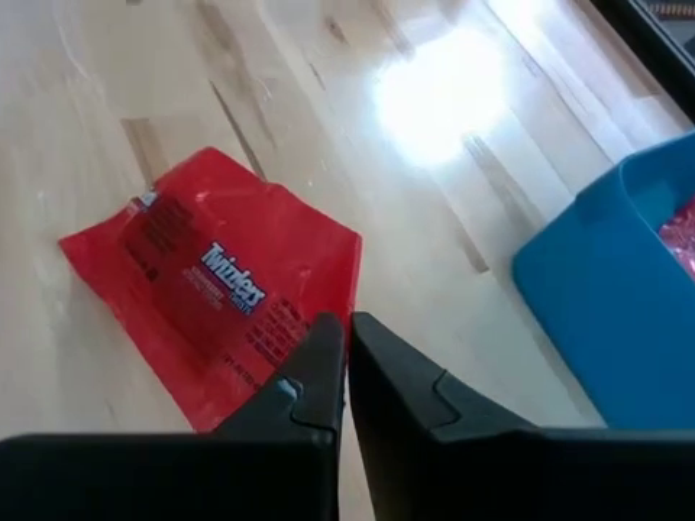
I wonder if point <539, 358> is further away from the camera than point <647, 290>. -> yes
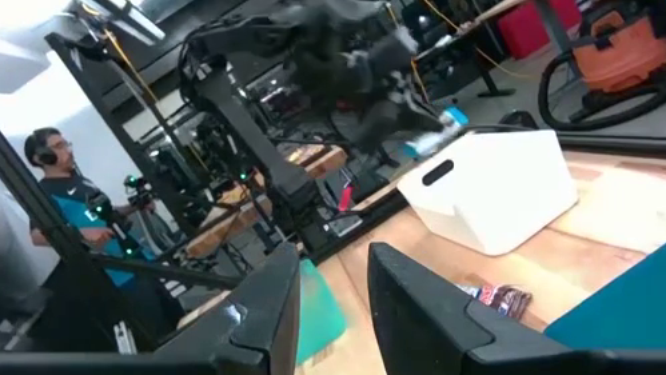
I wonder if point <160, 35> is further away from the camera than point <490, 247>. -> yes
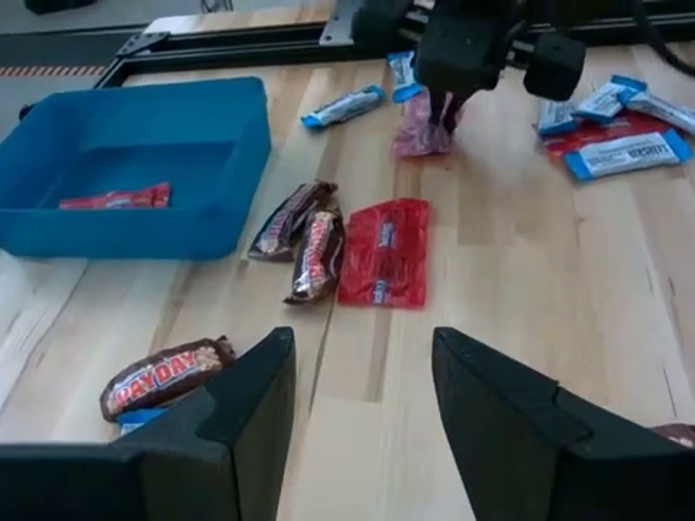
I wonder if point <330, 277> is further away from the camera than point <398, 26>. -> no
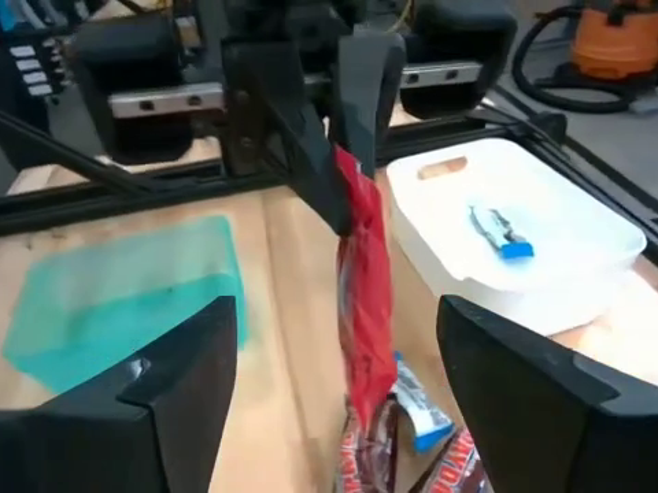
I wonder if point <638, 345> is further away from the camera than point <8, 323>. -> no
